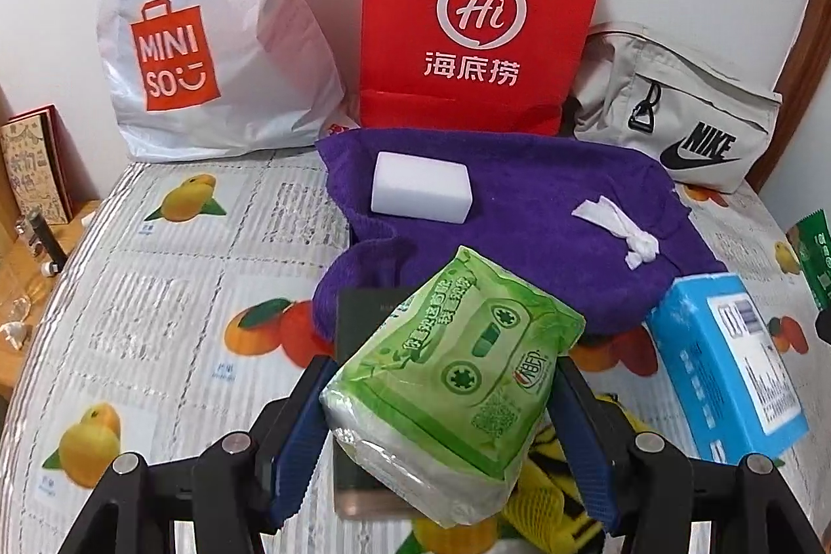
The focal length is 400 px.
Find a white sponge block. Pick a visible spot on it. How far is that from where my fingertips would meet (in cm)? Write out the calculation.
Where the fingertips would meet: pixel (441, 365), depth ~ 13.1 cm
White sponge block: pixel (421, 187), depth ~ 32.2 cm
Forward = object depth - fingertip depth = 32.2 - 13.1 = 19.1 cm
Right of the fingertips ~ -1.6 cm
Down from the fingertips ~ -9.4 cm
Straight-line distance = sqrt(forward**2 + right**2 + down**2) = sqrt(19.1**2 + (-1.6)**2 + (-9.4)**2) = 21.3 cm
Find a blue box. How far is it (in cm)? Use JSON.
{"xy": [725, 369], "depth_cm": 22.0}
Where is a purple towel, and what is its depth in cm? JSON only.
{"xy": [515, 225], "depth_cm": 35.7}
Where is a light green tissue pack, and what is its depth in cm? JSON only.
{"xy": [456, 389], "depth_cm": 9.8}
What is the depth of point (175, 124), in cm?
30.3
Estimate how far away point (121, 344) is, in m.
0.222
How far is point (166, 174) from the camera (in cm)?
34.2
